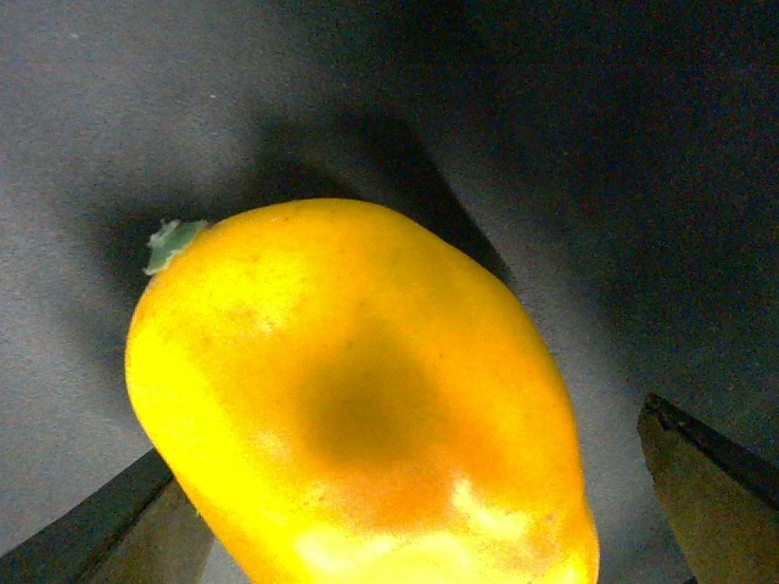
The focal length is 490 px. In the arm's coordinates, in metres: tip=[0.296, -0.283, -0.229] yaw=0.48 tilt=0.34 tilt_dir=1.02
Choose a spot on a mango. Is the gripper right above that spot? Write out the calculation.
Mango: at (364, 414)
Where the gripper would land: (428, 406)
Error right in the image ≈ -0.020 m
Error up in the image ≈ 0.017 m
Image right, in the arm's axes = (cos(yaw), sin(yaw)) = (cos(0.48), sin(0.48)) = (0.887, 0.462)
Image up, in the arm's axes = (-sin(yaw), cos(yaw)) = (-0.462, 0.887)
Move = error right × image right + error up × image up = -0.020 × (0.887, 0.462) + 0.017 × (-0.462, 0.887) = (-0.026, 0.006) m
New position = tip + move = (0.296, -0.283) + (-0.026, 0.006) = (0.270, -0.277) m
Length of the move = √((-0.026)² + 0.006²) = 0.027 m
Lined up (within 0.02 m)? 0.027 ≥ 0.02, so no
